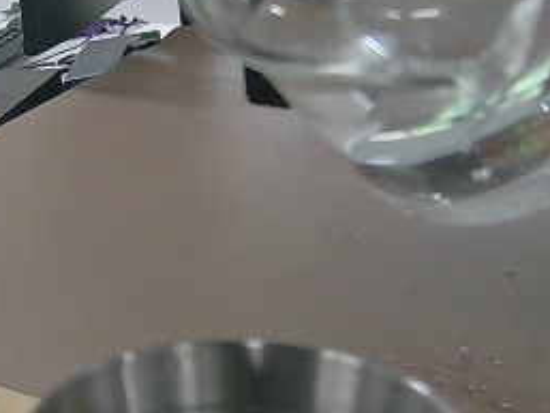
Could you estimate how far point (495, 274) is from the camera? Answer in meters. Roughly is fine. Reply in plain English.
Relative to the camera, point (495, 274) sits at a depth of 0.55 m.
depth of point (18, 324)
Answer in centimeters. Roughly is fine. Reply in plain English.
Point (18, 324) is at a depth of 52 cm.
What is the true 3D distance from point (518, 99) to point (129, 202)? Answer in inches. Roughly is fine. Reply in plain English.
In the real scene, point (518, 99) and point (129, 202) are separated by 21 in, point to point.
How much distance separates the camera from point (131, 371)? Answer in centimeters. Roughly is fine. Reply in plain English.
In this image, the depth of point (131, 371) is roughly 20 cm.
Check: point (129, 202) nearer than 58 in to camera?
Yes.
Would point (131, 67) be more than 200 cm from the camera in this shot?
No.
